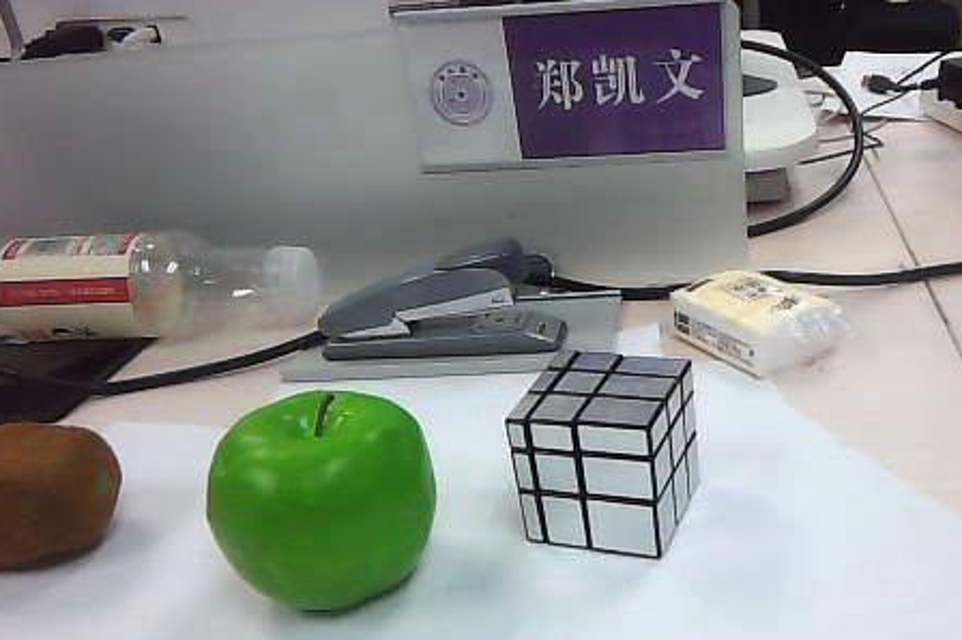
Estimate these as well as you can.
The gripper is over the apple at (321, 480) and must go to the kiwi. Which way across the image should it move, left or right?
left
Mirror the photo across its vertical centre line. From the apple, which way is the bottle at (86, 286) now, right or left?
right
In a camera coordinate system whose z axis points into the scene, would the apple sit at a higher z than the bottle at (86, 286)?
no
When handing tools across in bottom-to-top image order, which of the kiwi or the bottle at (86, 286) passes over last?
the bottle
